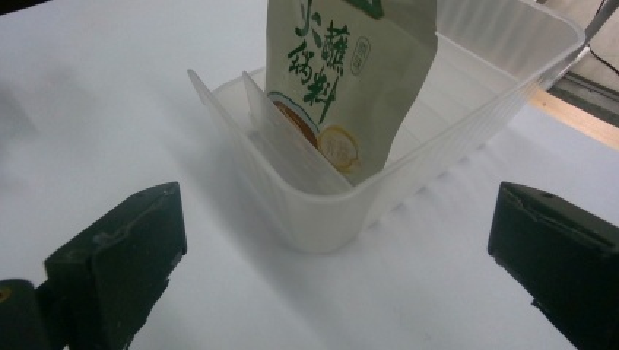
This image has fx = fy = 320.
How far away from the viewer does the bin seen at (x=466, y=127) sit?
Roughly 17.6 centimetres.
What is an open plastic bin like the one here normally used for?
Storing and organizing small items
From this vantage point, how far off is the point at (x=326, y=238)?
Roughly 18.4 centimetres.
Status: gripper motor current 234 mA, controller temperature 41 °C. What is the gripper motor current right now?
The gripper motor current is 234 mA.
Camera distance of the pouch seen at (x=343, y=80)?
Roughly 15.8 centimetres.
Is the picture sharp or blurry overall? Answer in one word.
Blurry
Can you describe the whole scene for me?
A translucent plastic bin sits on a white surface, with a pale pouch printed with green Chinese characters standing inside it. Two dark gripper fingers reach in from the left and right edges of the view.
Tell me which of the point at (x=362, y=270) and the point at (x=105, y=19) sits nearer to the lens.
The point at (x=362, y=270).
